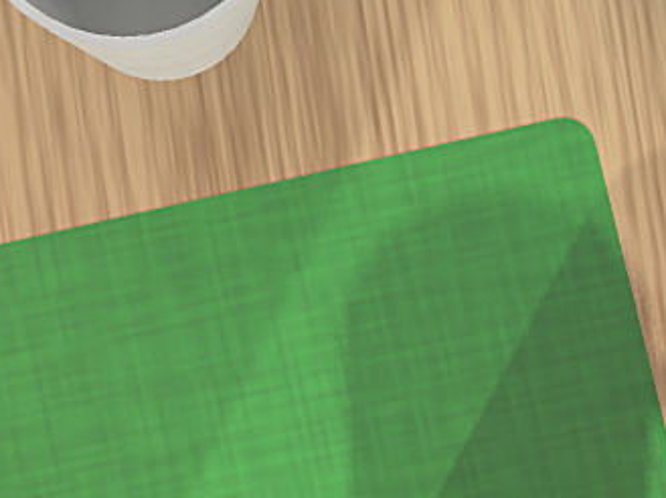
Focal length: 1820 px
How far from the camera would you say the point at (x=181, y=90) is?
0.580 metres
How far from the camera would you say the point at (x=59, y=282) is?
0.571 metres
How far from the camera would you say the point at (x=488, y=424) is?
0.563 metres
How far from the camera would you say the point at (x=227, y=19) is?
0.501 metres
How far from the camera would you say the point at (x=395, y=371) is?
0.566 metres
